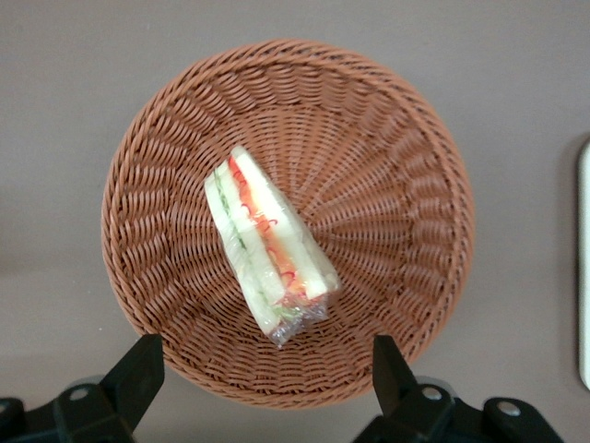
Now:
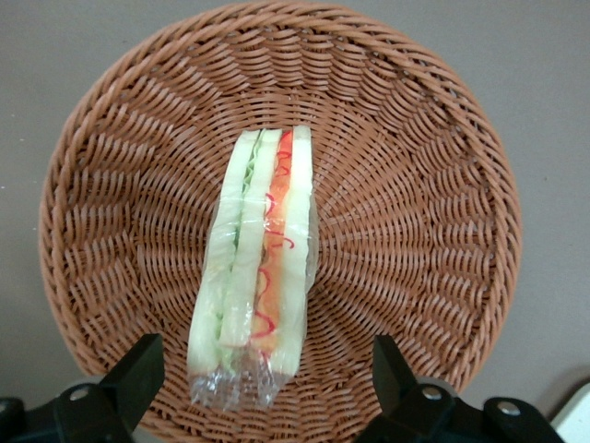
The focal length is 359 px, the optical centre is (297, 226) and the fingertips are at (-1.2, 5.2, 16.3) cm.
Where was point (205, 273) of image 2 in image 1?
[237, 276]
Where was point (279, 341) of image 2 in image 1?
[302, 277]
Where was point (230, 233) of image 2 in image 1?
[235, 243]
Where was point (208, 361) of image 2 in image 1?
[271, 319]
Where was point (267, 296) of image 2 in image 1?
[280, 260]
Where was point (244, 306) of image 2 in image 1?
[269, 275]
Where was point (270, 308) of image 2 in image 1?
[286, 265]
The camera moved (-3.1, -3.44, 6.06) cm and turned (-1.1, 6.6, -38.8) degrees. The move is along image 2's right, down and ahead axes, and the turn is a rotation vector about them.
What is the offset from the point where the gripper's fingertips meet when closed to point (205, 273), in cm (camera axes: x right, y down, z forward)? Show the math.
In image 1: (237, 276)
Lens distortion: small
With the camera's turn undone = (237, 276) rotated by (1.1, -6.6, 38.8) degrees = (180, 207)
Disparity in y = 207 − 273 = -66 px
Pixels from centre = 207 − 226 = -19 px
Depth = (focal length × move down − pixels from centre × move ahead) / disparity = (359 × (-3.44) − (-19) × 6.06) / (-66) = (-1234.96 − (-115.14)) / (-66) = -1119.82 / (-66) = 17.0 cm
Right of the camera = (x − centre x) × depth / focal length = (205 − 297) × 17.0 / 359 = -4.4 cm
Down from the camera = (y − centre y) × depth / focal length = (273 − 226) × 17.0 / 359 = 2.2 cm
Offset = (right, down, depth) − fingertips = (-4.4, 2.2, 17.0) − (-1.2, 5.2, 16.3) = (-3.2, -3.0, 0.7) cm
Would closing now pinch that exact spot? no
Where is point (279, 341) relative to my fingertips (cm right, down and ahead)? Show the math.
In image 1: (302, 277)
Lens distortion: small
With the camera's turn undone = (302, 277) rotated by (1.1, -6.6, 38.8) degrees = (232, 249)
Disparity in y = 249 − 341 = -92 px
Pixels from centre = 249 − 226 = 23 px
Depth = (focal length × move down − pixels from centre × move ahead) / disparity = (359 × (-3.44) − 23 × 6.06) / (-92) = (-1234.96 − 139.38) / (-92) = -1374.34 / (-92) = 14.9 cm
Right of the camera = (x − centre x) × depth / focal length = (279 − 297) × 14.9 / 359 = -0.7 cm
Down from the camera = (y − centre y) × depth / focal length = (341 − 226) × 14.9 / 359 = 4.8 cm
Offset = (right, down, depth) − fingertips = (-0.7, 4.8, 14.9) − (-1.2, 5.2, 16.3) = (0.5, -0.4, -1.4) cm
Would closing now pinch that exact spot? yes
